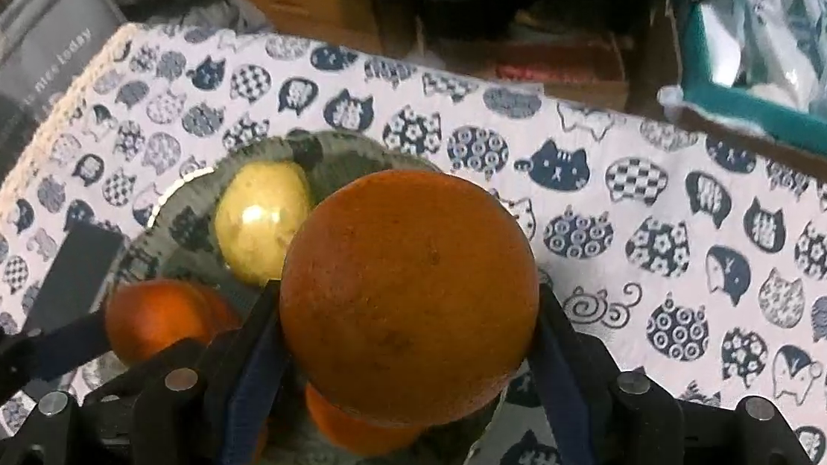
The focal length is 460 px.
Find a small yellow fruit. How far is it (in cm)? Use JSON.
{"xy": [262, 207], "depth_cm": 25.0}
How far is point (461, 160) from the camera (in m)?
0.304
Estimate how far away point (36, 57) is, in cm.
39.5
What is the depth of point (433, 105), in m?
0.322
